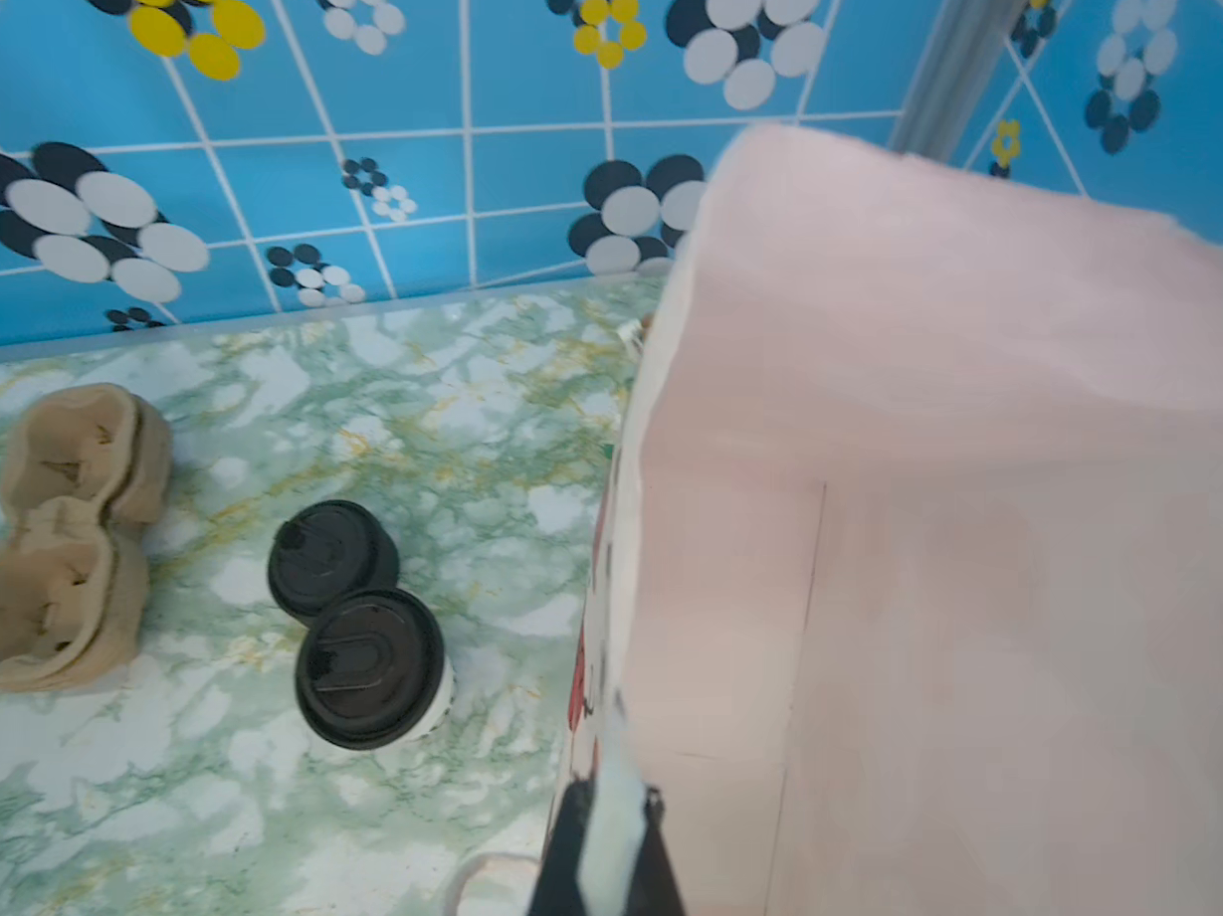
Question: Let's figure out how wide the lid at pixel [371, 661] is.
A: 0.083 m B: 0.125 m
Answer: A

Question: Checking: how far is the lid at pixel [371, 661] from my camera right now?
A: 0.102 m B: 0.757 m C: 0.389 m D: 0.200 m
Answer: C

